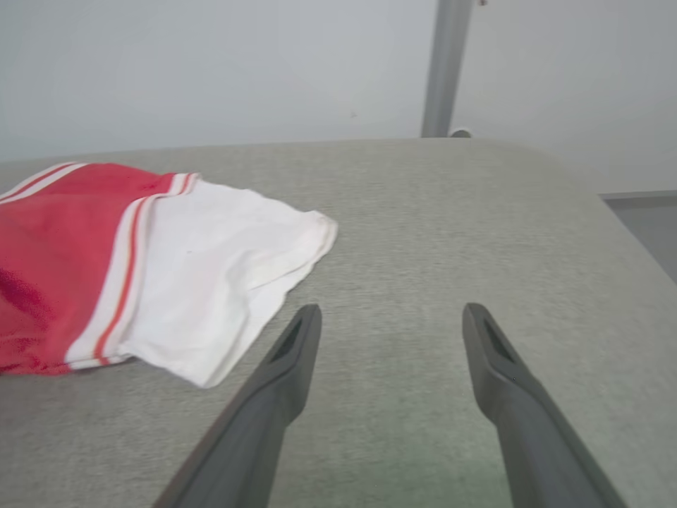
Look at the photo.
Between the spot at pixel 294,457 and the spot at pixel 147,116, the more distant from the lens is the spot at pixel 147,116.
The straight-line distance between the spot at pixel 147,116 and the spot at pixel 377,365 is 43 centimetres.
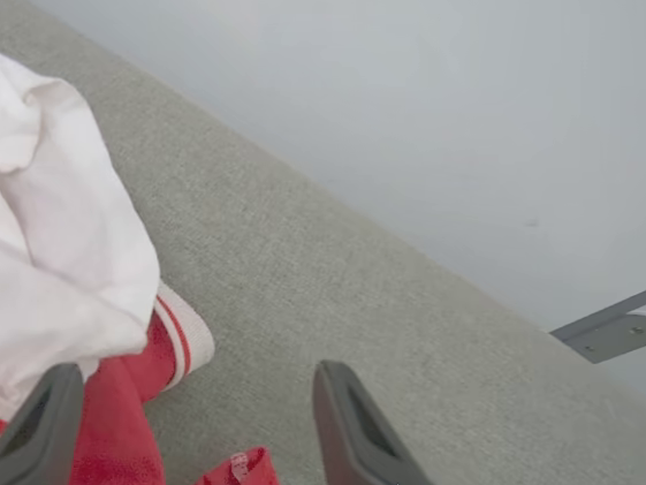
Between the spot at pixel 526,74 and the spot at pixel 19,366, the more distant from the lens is the spot at pixel 526,74.
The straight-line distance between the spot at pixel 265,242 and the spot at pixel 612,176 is 25 centimetres.
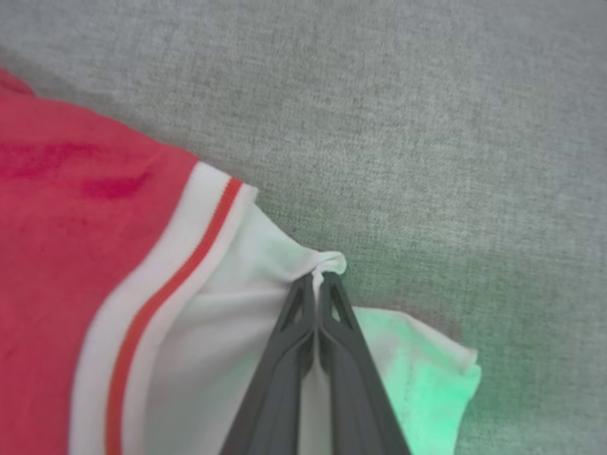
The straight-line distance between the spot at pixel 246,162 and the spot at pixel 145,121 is 3 centimetres.
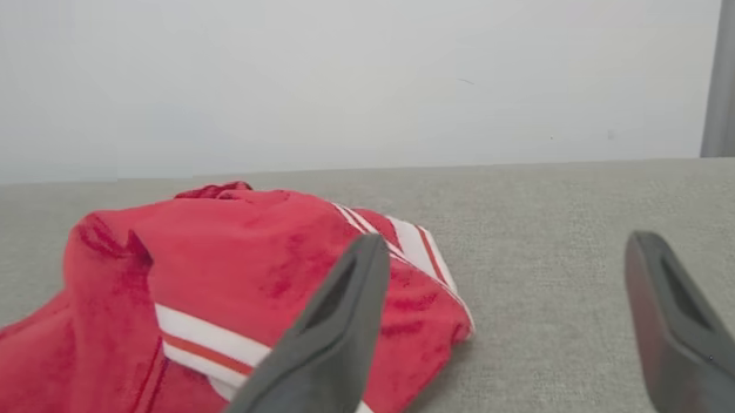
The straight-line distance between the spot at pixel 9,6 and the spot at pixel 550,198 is 54 centimetres.
